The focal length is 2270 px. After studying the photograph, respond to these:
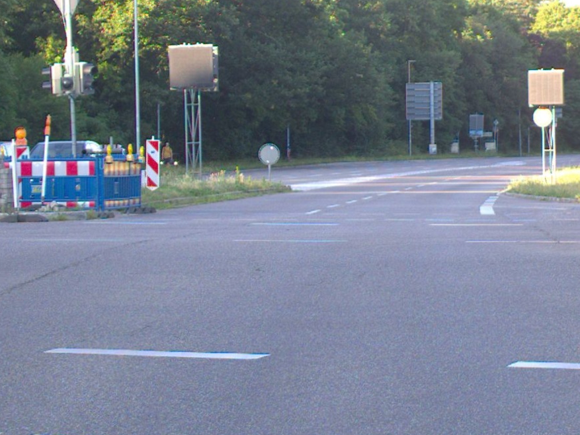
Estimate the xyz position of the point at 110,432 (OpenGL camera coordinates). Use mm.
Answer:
(-849, -1012, -10812)

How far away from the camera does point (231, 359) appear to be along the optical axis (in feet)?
45.8

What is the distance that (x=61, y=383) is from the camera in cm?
1298

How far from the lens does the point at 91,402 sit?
39.2ft

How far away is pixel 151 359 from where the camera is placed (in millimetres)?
14075

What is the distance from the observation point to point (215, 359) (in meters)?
14.0

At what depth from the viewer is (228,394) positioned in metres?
12.2

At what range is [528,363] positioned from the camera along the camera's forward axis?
13.5 m

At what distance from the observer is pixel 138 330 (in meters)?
15.8

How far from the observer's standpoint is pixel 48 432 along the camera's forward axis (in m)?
10.9

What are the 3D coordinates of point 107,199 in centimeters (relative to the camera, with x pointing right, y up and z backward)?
(-320, 31, -4004)
